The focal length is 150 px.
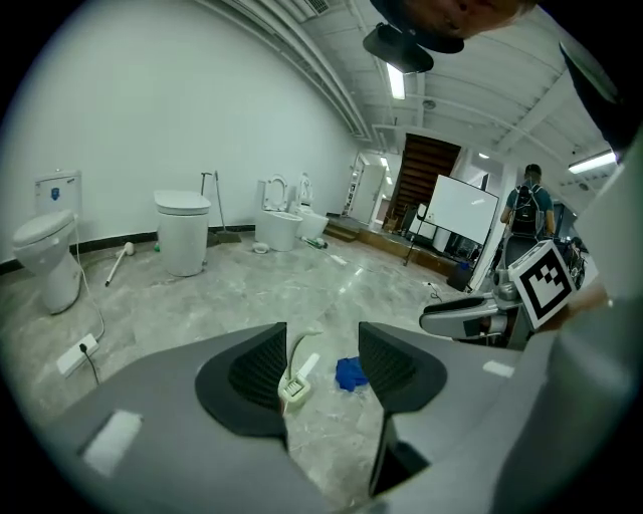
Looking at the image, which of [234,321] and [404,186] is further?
[404,186]

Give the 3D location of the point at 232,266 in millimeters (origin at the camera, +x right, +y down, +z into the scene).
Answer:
(-696, 94, 1087)

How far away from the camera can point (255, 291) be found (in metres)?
0.900

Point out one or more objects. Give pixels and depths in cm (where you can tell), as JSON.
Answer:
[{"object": "person", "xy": [523, 212]}, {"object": "blue cloth", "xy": [349, 373], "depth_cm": 52.6}, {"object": "toilet brush", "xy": [291, 378]}]

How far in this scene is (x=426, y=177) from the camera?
128.17 inches

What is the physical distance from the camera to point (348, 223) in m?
3.610

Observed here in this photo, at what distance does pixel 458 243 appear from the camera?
3814 millimetres

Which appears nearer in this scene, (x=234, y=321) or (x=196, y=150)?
(x=234, y=321)

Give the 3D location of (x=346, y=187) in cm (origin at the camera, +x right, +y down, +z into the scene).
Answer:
(68.7, -190.2, 404.0)

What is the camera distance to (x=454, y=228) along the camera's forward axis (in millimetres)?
2026

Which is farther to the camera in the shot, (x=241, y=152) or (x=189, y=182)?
(x=241, y=152)

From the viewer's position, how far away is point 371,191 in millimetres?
4525

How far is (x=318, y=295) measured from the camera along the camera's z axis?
1035 millimetres

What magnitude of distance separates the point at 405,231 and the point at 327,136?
3.335 meters

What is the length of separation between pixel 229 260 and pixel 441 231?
3.849 m

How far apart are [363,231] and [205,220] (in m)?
2.868

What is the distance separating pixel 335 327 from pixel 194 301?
0.781 m

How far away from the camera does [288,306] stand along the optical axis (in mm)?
858
